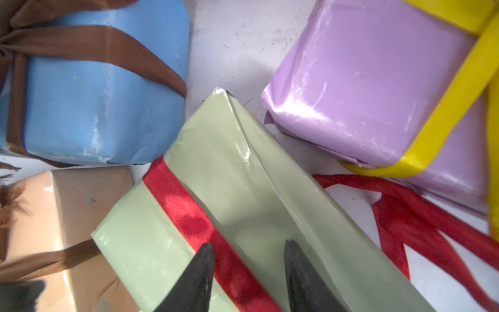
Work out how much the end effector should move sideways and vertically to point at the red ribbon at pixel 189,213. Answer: 3.4 cm left and 1.2 cm up, roughly.
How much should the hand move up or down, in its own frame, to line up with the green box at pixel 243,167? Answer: You'd move 3.9 cm up.
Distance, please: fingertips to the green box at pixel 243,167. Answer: It's 4.3 cm.
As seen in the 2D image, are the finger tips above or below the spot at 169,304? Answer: In the 2D image, the finger tips are above the spot at 169,304.
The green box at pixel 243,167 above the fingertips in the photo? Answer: Yes.
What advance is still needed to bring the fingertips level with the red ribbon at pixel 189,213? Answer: 1.4 cm or so.
